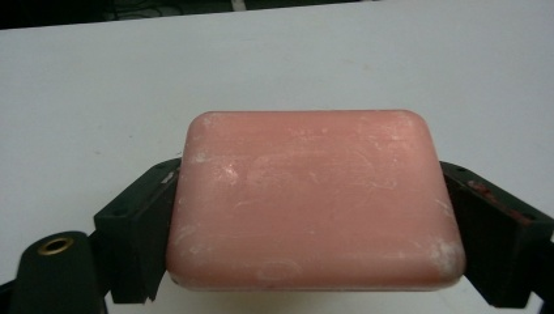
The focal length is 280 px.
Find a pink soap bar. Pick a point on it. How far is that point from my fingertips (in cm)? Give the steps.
Where the fingertips would meet: at (302, 173), depth ≈ 11.2 cm
Pink soap bar: at (312, 211), depth ≈ 7.2 cm
Forward = object depth − fingertip depth = 7.2 − 11.2 = -4.0 cm
Right of the fingertips ≈ -0.1 cm
Down from the fingertips ≈ 0.7 cm
Distance = √(forward² + right² + down²) = √((-4.0)² + (-0.1)² + 0.7²) = 4.1 cm
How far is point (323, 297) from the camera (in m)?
0.17
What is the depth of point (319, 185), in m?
0.08
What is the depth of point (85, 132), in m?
0.23
